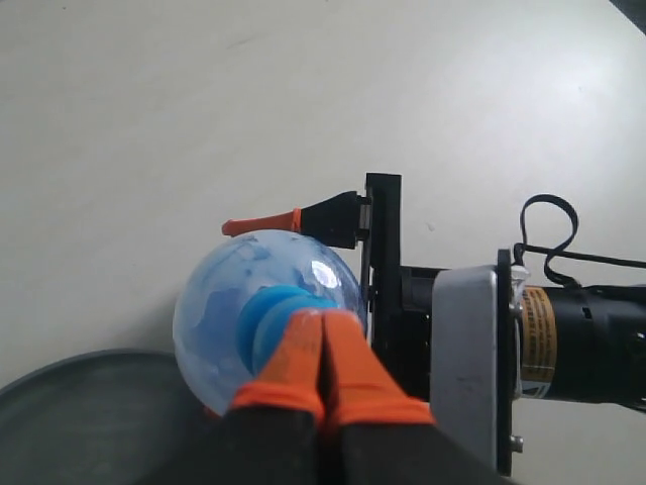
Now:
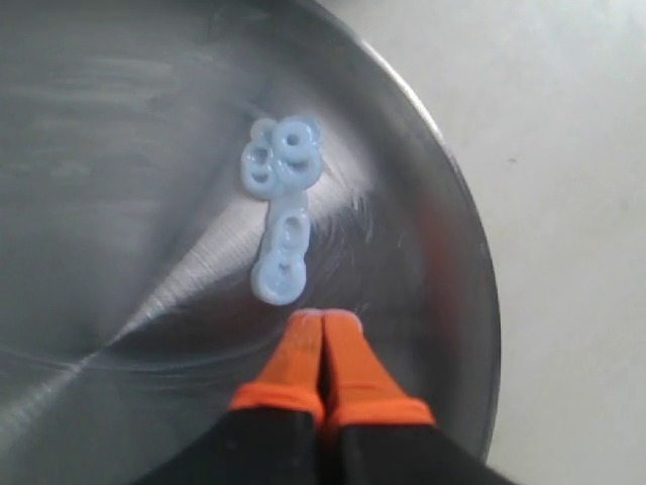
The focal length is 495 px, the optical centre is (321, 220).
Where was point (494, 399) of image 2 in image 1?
out of view
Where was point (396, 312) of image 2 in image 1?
out of view
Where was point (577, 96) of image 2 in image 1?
hidden
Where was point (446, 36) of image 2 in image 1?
hidden
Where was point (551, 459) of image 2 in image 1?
out of view
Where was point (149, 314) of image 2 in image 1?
out of view
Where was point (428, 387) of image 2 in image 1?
out of view
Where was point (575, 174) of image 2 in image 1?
hidden
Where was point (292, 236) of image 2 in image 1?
out of view
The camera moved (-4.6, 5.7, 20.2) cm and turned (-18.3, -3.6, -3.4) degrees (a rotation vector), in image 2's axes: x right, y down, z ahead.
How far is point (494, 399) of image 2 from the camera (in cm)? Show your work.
Match in image 1: out of view, so can't triangulate
Estimated depth ≈ 18.2 cm
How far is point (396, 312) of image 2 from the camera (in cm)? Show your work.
Match in image 1: out of view, so can't triangulate
Estimated depth ≈ 18.0 cm
